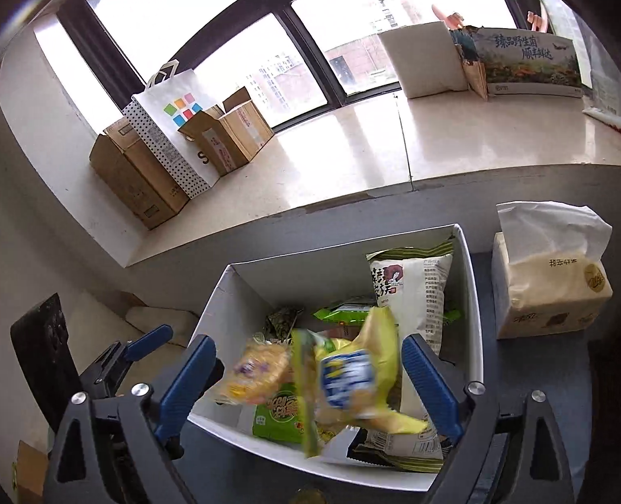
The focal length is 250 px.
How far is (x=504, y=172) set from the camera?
198mm

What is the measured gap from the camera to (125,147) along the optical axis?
0.538 metres

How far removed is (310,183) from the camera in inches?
14.35

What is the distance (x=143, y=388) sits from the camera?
0.192ft

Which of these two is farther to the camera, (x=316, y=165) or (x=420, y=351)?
(x=316, y=165)

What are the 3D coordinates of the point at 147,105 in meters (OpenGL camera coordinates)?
(-0.456, 0.429, -0.500)

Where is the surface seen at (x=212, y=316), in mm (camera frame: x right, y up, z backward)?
(-124, -80, -289)

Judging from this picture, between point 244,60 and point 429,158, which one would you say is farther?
point 244,60

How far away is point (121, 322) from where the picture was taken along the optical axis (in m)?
0.967

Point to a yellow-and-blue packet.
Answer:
(351, 377)

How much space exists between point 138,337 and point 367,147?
1.362 m

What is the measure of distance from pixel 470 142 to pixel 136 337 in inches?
59.04

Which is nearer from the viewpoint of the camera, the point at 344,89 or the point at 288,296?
the point at 288,296

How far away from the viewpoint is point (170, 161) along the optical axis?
0.633 m

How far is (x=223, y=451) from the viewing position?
249 mm

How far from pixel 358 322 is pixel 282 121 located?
79.8 centimetres

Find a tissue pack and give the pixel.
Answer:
[548,284]

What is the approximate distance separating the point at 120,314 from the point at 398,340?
1404 mm

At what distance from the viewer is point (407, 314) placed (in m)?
0.175
